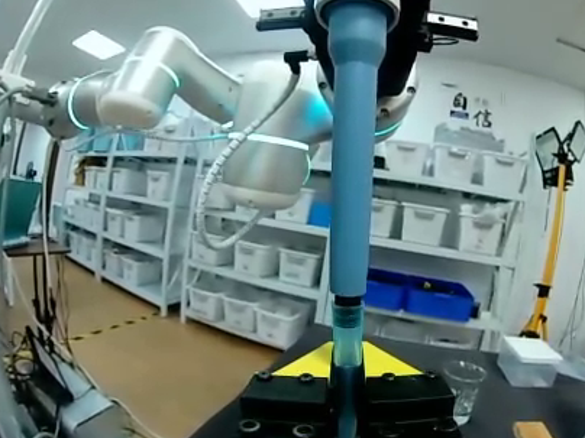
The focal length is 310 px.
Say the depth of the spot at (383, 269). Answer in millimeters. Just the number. 2263
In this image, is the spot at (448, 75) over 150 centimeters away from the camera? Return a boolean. True
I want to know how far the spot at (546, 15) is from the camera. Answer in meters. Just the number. 1.139
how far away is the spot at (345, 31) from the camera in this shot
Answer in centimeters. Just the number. 6.7
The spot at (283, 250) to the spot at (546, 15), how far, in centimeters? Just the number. 249.2
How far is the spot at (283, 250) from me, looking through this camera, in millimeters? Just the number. 2063
